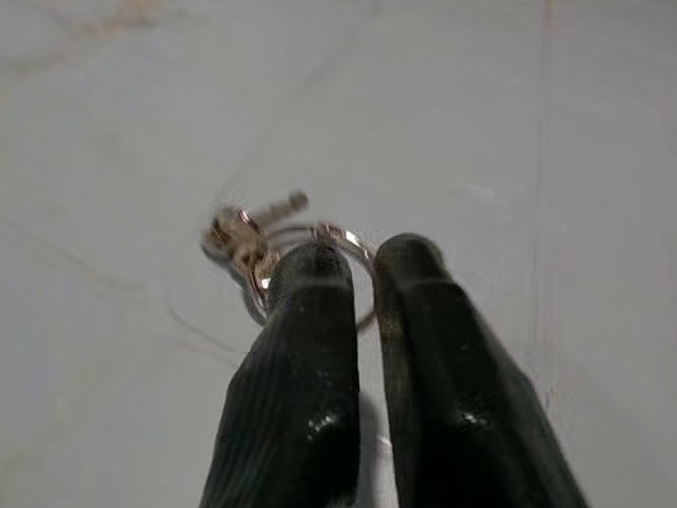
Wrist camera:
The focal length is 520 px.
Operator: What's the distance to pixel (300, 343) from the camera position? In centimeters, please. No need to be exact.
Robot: 7
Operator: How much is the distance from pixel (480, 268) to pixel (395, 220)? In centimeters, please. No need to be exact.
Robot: 3
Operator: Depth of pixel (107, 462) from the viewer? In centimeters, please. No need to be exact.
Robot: 11
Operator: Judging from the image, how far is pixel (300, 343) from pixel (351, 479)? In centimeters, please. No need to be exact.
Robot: 2
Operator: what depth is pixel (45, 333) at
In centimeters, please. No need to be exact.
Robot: 13
